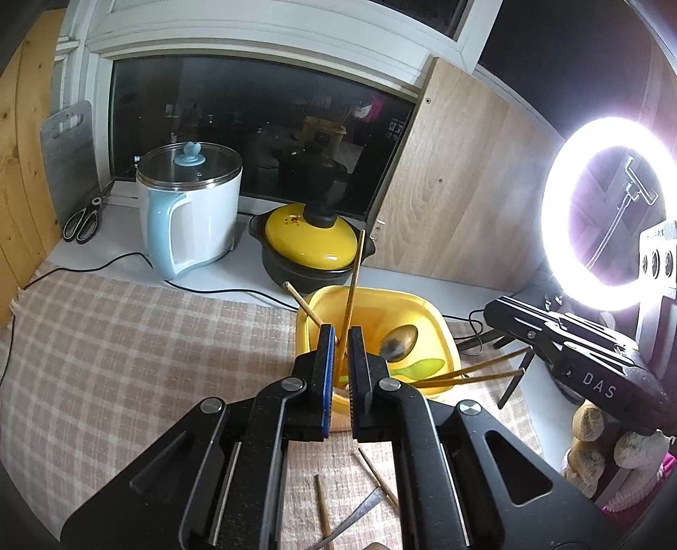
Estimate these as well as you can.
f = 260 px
- Can you estimate how far the yellow tub at (440, 322) is from the white cooker at (191, 212)?
- Somewhere around 32.1 centimeters.
- Okay, the white cooker at (191, 212) versus the yellow-lidded pot at (309, 241): which one's closer to the camera?
- That would be the white cooker.
- The checked cloth at (148, 339) is how far from the green spoon at (423, 367)?
- About 32.3 centimeters.
- Find the depth of the checked cloth at (148, 339).
- It's 25.4 centimeters away.
- I'd like to know which is nearer the camera: the yellow tub at (440, 322) or the spot at (203, 329).
- Going with the yellow tub at (440, 322).
- What is the depth value of the metal spoon at (398, 343)?
- Around 26.6 centimeters.
- Please report how much more distance separates the camera from the green spoon at (423, 367) than from the spot at (484, 411).
- It's 17.2 centimeters deeper.
- farther from camera: the spot at (254, 328) than the spot at (140, 390)? (yes/no)
- Yes
